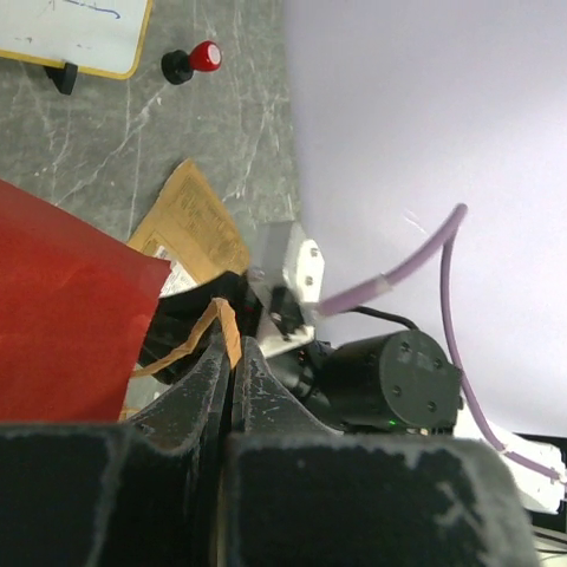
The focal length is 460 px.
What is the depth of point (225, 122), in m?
0.715
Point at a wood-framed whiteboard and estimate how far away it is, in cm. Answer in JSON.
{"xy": [91, 34], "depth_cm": 46.9}
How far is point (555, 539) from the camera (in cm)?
79.1
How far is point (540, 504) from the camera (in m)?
0.424
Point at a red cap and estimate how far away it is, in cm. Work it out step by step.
Location: (204, 58)
Edges: (189, 56), (221, 56)
Size in pixels = 221 − 189 = 32 px
Real size ≈ 4.0 cm
Distance = focal length × real size / size in pixels = 460 × 4.0 / 32 = 57.5 cm
